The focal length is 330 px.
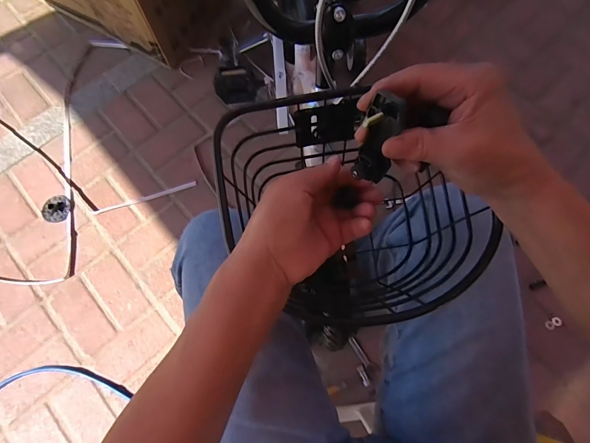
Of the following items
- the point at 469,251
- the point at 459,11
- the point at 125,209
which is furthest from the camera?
the point at 459,11

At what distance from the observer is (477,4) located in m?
1.152

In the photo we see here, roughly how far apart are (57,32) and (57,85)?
0.685 feet

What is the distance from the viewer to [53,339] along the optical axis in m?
0.817

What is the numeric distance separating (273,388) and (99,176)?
850mm

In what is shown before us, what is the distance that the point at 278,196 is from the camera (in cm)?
23.7

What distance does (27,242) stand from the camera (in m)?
0.881

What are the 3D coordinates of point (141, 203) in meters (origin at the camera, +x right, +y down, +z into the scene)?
(-0.430, -0.051, 0.923)

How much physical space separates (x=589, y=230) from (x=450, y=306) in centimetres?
16.5

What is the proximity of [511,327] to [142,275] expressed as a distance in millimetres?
822

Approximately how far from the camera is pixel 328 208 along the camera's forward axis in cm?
28.8

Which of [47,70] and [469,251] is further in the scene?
[47,70]

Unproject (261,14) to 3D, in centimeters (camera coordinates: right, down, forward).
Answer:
(-3.0, -18.4, 29.3)

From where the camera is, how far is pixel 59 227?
2.953 feet

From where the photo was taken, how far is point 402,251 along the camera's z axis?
0.429 metres

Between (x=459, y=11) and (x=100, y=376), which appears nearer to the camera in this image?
(x=100, y=376)

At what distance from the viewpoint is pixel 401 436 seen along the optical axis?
15.11 inches

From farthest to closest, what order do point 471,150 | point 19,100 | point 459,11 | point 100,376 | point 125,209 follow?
1. point 459,11
2. point 19,100
3. point 125,209
4. point 100,376
5. point 471,150

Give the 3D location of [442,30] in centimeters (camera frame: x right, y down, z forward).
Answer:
(49.8, -64.7, 111.4)

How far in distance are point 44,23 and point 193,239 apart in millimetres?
1218

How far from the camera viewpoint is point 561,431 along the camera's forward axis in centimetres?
75.3

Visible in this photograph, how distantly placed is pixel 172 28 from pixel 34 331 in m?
0.903
